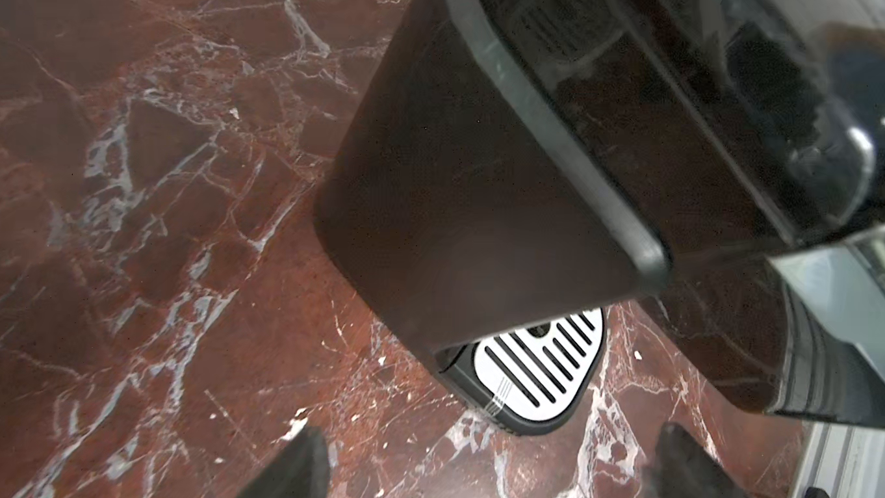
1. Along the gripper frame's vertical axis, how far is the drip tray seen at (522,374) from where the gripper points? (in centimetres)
down by 11.8
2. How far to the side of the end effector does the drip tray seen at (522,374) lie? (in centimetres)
right by 1.9
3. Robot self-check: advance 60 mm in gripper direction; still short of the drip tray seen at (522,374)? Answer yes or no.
Yes
